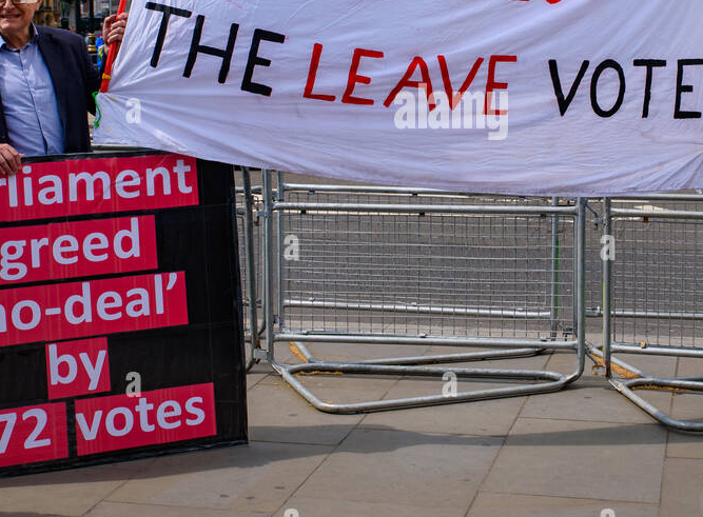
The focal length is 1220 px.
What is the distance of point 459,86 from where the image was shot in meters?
5.25

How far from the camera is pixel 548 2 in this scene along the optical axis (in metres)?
5.21

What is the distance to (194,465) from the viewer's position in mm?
5048

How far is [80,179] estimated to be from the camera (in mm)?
4969

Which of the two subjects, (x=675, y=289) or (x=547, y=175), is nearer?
(x=547, y=175)

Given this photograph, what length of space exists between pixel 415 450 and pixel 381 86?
5.06ft

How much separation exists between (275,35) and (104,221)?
1051 millimetres

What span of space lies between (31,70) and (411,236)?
2.30 meters

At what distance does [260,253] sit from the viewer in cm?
717

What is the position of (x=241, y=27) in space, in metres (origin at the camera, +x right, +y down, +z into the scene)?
(-0.46, -0.98, 5.17)

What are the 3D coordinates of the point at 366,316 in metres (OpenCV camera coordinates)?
(0.09, 0.32, 6.94)

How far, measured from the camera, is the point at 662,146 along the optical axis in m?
5.24

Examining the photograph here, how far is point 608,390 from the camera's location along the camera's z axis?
19.6ft

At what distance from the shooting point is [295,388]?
604cm

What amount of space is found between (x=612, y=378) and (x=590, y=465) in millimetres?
1217

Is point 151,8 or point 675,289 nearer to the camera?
point 151,8

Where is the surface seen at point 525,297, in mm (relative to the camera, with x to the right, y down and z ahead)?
(945, 212, 6636)

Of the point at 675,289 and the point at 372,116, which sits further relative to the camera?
the point at 675,289

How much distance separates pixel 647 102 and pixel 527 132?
1.79ft

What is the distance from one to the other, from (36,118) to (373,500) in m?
2.11

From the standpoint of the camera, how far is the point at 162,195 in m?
5.10
